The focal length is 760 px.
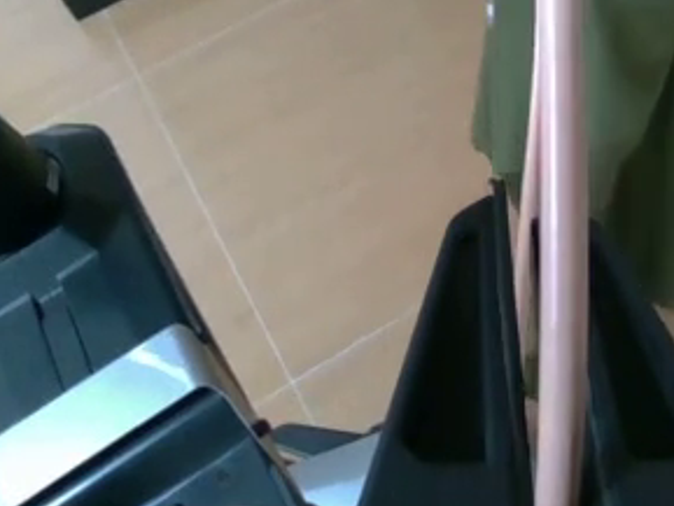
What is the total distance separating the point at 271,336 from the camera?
129.8 centimetres

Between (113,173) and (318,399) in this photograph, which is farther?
(318,399)

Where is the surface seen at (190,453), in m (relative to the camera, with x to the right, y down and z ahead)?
(-0.084, 0.119, 0.470)

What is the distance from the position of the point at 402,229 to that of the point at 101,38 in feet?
3.189

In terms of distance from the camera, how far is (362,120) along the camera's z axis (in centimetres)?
147.7

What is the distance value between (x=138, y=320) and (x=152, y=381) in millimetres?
47

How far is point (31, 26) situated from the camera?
198.7 cm

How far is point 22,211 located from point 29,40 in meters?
1.591

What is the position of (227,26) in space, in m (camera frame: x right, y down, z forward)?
(-0.233, -0.506, 1.747)

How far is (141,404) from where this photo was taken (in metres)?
0.470

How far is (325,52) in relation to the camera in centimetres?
160.5

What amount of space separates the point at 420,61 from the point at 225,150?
42.8 cm

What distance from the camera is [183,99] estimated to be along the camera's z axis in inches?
65.92

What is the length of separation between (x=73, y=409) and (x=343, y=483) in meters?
0.393

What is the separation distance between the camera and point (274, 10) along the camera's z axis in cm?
172.4

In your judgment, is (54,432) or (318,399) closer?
(54,432)

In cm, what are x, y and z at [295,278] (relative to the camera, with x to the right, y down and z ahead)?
(-6.5, 4.4, 134.1)

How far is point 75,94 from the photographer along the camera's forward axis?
1797mm

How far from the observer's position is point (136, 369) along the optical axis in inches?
19.01

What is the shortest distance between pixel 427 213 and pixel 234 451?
2.945 feet
